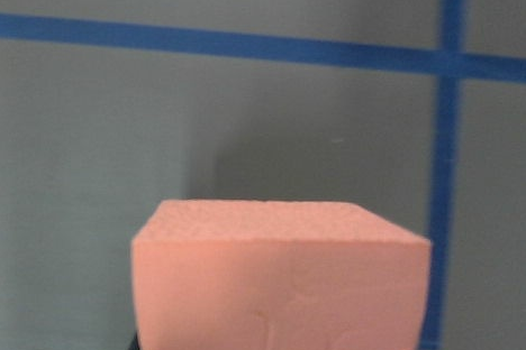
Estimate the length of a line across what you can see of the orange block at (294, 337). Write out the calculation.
Real size ≈ 5.9 cm
Edges: (139, 337), (417, 337)
Size in pixels = 417 - 139 = 278 px
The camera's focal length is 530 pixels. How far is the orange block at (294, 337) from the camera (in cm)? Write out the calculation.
Distance from the camera = focal length × real size / size in pixels = 530 × 5.9 / 278 = 11.2 cm
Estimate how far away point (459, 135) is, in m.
0.22
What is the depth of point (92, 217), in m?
0.22
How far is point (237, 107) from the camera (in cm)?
21.7
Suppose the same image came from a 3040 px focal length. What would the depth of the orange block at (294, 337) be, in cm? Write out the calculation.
Distance from the camera = focal length × real size / size in pixels = 3040 × 5.9 / 278 = 64.5 cm
